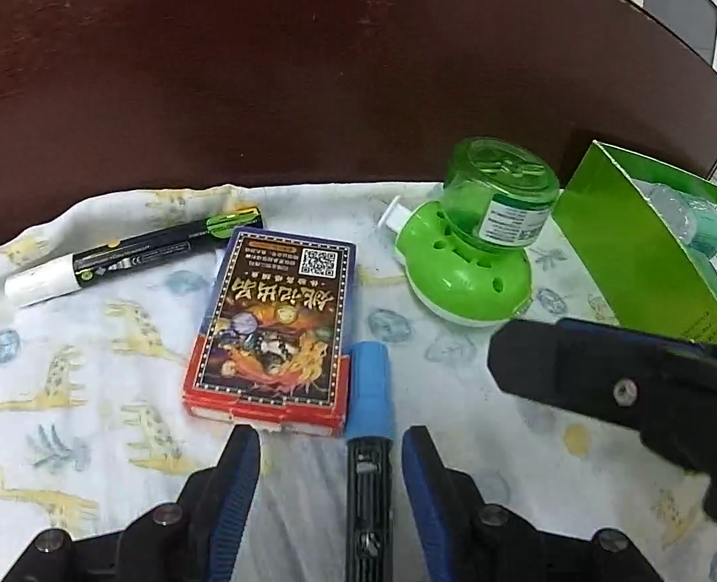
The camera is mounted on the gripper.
What's nearer the camera in this picture, the point at (381, 235) or the point at (265, 483)?
The point at (265, 483)
Is the distance from the camera to the point at (112, 502) smaller than the distance from the camera to the point at (161, 179)? Answer yes or no.
Yes
Looking at this photo, would you say the point at (151, 500) is nearer to the camera than the point at (158, 335)? Answer yes or no.
Yes
How far does the point at (562, 15) lie from the point of view of this shot?
5.9 in
Tell me how far it is between the point at (151, 500) and the point at (158, 335).
2.6 in
